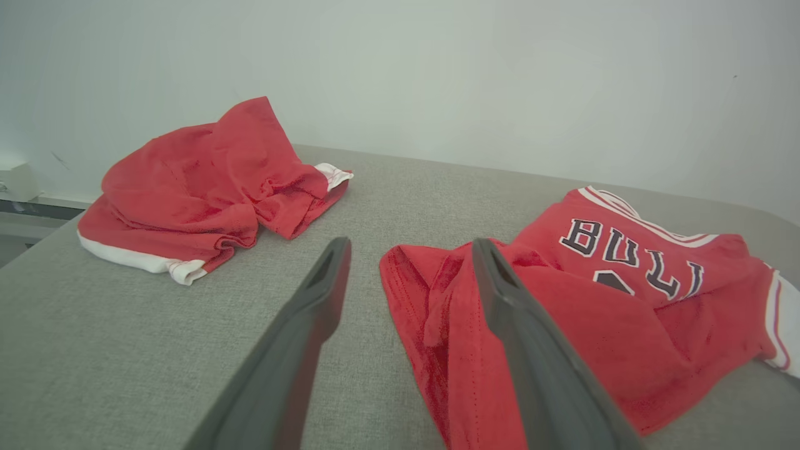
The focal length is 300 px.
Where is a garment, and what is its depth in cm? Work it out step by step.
Location: (215, 180)
Opposite edges: (88, 249), (296, 155)
Size in pixels = √((296 − 88)² + (249 − 155)²) = 228 px
Actual size ≈ 20.7 cm
Depth = focal length × actual size / size in pixels = 300 × 20.7 / 228 = 27.2 cm
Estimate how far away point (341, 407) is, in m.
0.169
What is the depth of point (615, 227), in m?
0.271
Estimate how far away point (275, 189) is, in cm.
30.9
